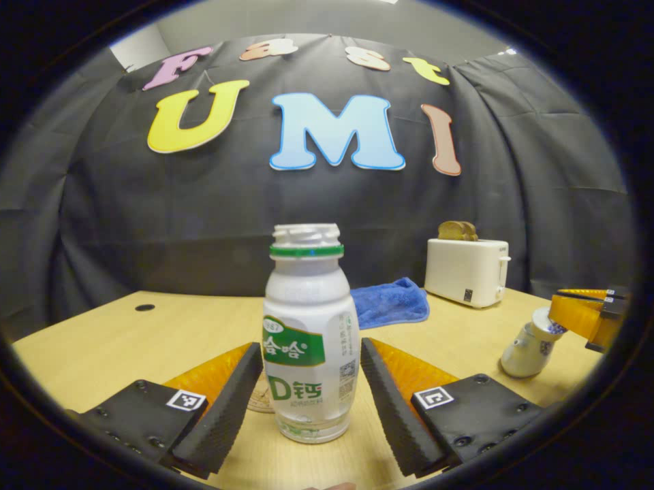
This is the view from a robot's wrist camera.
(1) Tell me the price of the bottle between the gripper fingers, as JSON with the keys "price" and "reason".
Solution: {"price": null, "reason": "The price can't be told from the photo."}
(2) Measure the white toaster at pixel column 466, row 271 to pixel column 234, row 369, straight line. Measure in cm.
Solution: about 50.6 cm
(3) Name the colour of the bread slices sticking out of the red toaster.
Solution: The bread is brown, but the toaster is white, not red.
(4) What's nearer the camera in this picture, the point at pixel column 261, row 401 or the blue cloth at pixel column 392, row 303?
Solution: the point at pixel column 261, row 401
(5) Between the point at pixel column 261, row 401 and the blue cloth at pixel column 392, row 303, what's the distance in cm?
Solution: about 31.7 cm
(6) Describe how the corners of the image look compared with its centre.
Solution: The corners are black because the wide fisheye view is rounded, while the centre is brightly lit.
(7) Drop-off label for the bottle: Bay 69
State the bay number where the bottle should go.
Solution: The bottle should go to Bay 69.
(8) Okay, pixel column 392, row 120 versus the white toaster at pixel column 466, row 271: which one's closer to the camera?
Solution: the white toaster at pixel column 466, row 271
